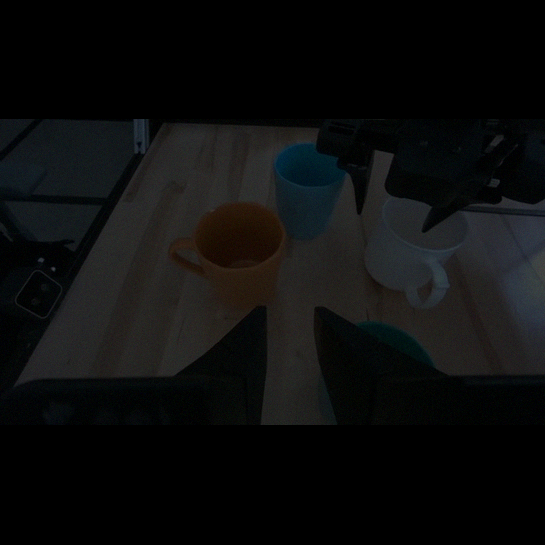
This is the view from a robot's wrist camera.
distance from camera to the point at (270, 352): 29 cm
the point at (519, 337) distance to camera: 30 cm
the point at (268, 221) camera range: 28 cm
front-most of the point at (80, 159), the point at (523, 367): the point at (523, 367)
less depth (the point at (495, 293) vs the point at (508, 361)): the point at (508, 361)
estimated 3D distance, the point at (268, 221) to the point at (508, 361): 29 cm
